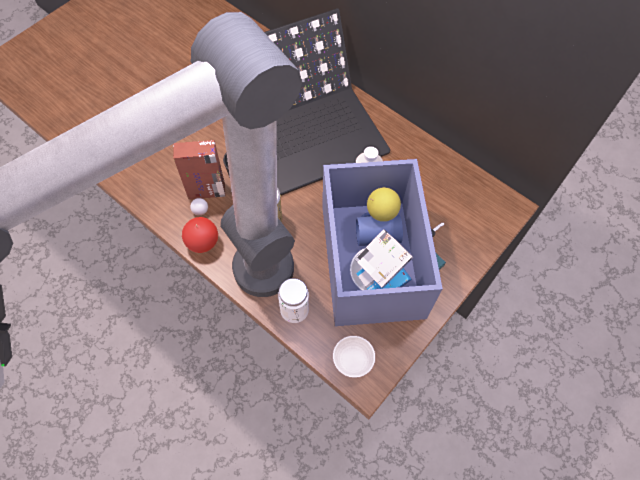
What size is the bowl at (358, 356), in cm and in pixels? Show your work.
Physical size ≈ 8.5 cm
Endpoints: (333, 356), (374, 356)
Apparent size = 374 - 333 = 41 px
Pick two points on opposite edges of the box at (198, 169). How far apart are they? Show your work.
Physical size ≈ 9.6 cm
Endpoints: (179, 174), (220, 165)
Apparent size = √((220 - 179)² + (174 - 165)²) = 42 px
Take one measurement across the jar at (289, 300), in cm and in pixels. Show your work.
Physical size ≈ 5.8 cm
Endpoints: (279, 300), (308, 300)
Apparent size = 308 - 279 = 29 px
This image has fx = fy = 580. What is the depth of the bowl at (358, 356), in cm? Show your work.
Distance = focal length · physical size / apparent size = 580 · 8.5 / 41 = 120.2 cm
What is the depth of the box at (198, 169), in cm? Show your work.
Distance = focal length · physical size / apparent size = 580 · 9.6 / 42 = 132.6 cm
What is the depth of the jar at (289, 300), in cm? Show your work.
Distance = focal length · physical size / apparent size = 580 · 5.8 / 29 = 116.0 cm
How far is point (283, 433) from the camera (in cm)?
197.4
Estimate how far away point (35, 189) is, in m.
0.77
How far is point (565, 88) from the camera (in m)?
1.15
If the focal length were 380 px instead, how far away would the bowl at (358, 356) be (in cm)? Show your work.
Distance = focal length · physical size / apparent size = 380 · 8.5 / 41 = 78.8 cm
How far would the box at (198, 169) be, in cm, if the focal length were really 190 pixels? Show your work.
Distance = focal length · physical size / apparent size = 190 · 9.6 / 42 = 43.4 cm
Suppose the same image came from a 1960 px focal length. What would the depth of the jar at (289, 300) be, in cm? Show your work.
Distance = focal length · physical size / apparent size = 1960 · 5.8 / 29 = 392.0 cm
